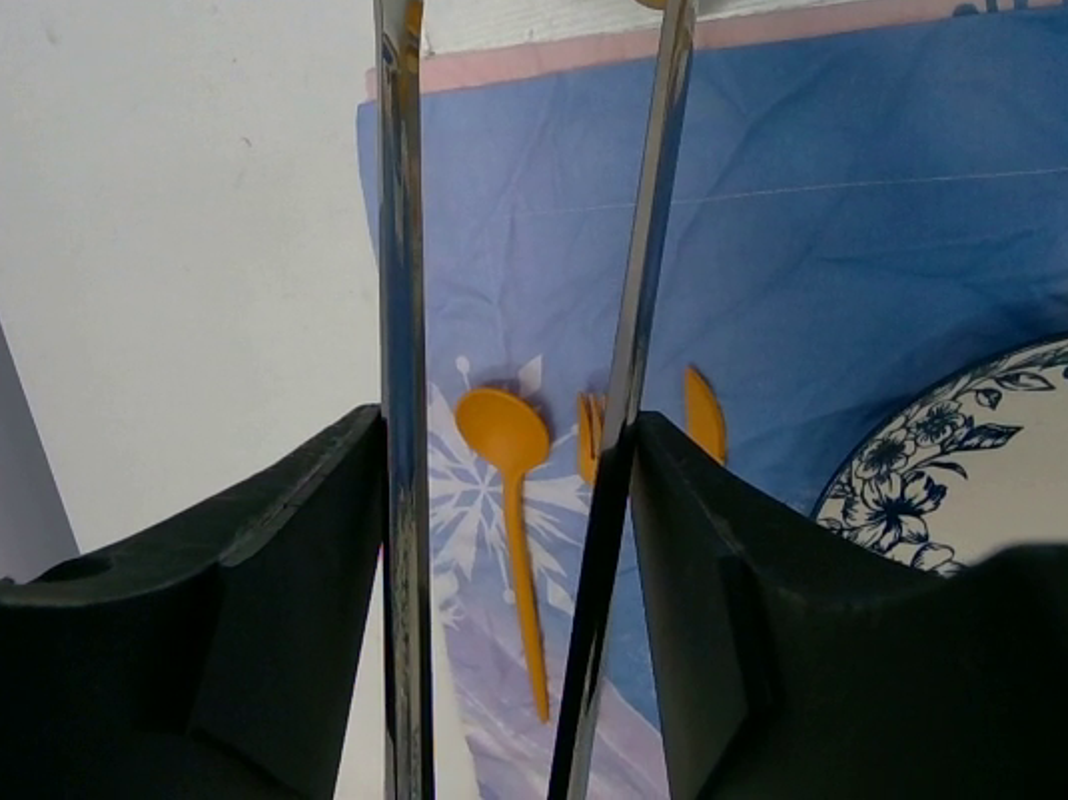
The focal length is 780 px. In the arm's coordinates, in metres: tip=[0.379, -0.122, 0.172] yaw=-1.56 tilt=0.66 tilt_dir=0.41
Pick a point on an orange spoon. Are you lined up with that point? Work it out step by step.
Orange spoon: pixel (498, 421)
Going straight down, the gripper lands at: (647, 271)
Offset right in the picture ≈ -0.059 m
Offset up in the picture ≈ -0.066 m
Picture right, in the arm's axes = (cos(yaw), sin(yaw)) = (cos(-1.56), sin(-1.56)) = (0.011, -1.000)
Picture up, in the arm's axes = (-sin(yaw), cos(yaw)) = (1.000, 0.011)
Move = offset right × picture right + offset up × picture up = -0.059 × (0.011, -1.000) + (-0.066) × (1.000, 0.011) = (-0.067, 0.058) m
New position = tip + move = (0.379, -0.122) + (-0.067, 0.058) = (0.312, -0.064) m
Length of the move = √((-0.067)² + 0.058²) = 0.089 m
Lined up (within 0.02 m)? 0.089 ≥ 0.02, so no
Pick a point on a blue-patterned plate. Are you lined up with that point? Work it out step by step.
Blue-patterned plate: pixel (1057, 439)
Going straight down, the gripper lands at: (647, 271)
Offset right in the picture ≈ 0.139 m
Offset up in the picture ≈ -0.045 m
Picture right, in the arm's axes = (cos(yaw), sin(yaw)) = (cos(-1.56), sin(-1.56)) = (0.011, -1.000)
Picture up, in the arm's axes = (-sin(yaw), cos(yaw)) = (1.000, 0.011)
Move = offset right × picture right + offset up × picture up = 0.139 × (0.011, -1.000) + (-0.045) × (1.000, 0.011) = (-0.043, -0.139) m
New position = tip + move = (0.379, -0.122) + (-0.043, -0.139) = (0.336, -0.261) m
Length of the move = √((-0.043)² + (-0.139)²) = 0.145 m
Lined up (within 0.02 m)? 0.145 ≥ 0.02, so no
